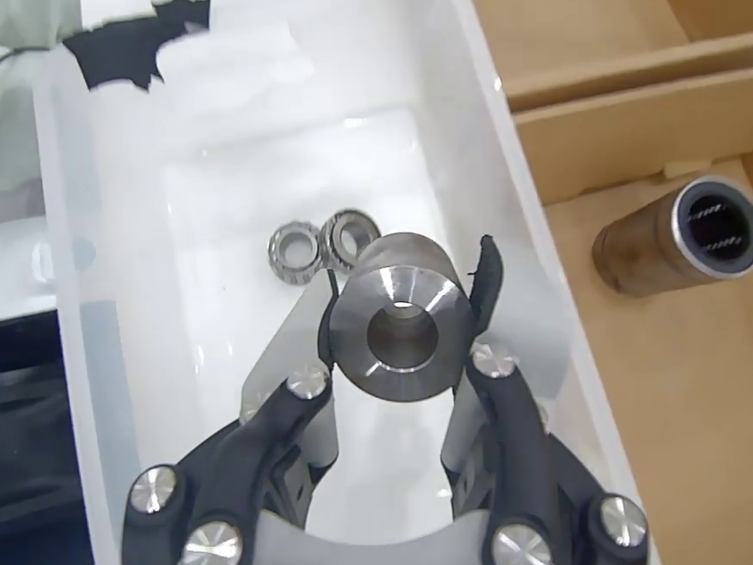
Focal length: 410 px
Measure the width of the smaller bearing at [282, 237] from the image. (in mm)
My estimate is 30 mm.

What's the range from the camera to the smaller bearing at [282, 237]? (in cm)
The camera is 24.3 cm from the smaller bearing at [282, 237].

